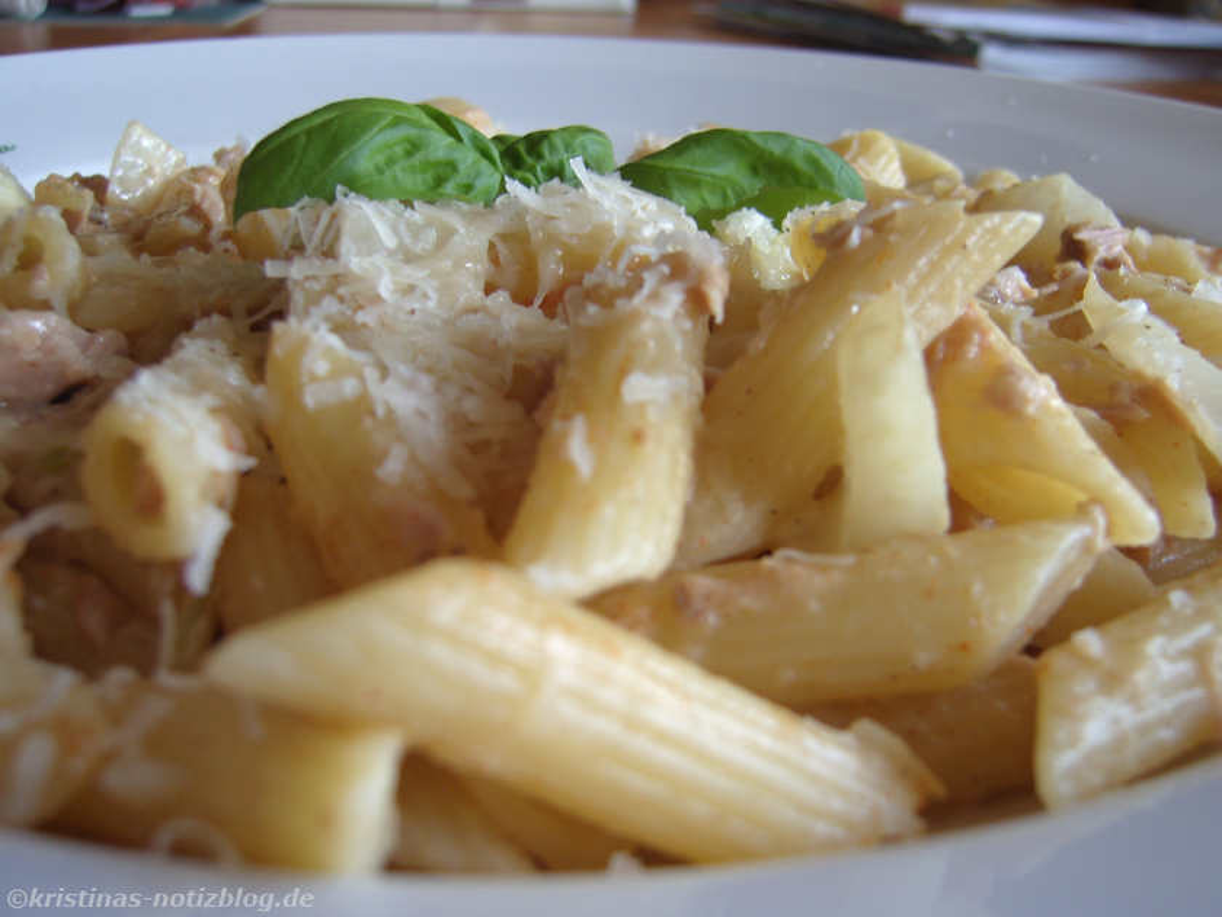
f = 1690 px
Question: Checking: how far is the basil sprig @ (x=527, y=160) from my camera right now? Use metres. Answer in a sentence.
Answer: The camera is 0.191 metres from the basil sprig @ (x=527, y=160).

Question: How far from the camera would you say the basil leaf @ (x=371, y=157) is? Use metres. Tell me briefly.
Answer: About 0.178 metres.

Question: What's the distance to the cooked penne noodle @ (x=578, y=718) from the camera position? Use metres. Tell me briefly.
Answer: Estimated at 0.127 metres.

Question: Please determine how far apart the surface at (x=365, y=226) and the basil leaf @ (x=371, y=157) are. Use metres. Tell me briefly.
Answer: ~0.013 metres

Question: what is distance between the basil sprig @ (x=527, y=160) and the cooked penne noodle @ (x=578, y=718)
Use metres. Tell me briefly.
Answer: Close to 0.084 metres.

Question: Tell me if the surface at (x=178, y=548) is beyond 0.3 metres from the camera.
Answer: No

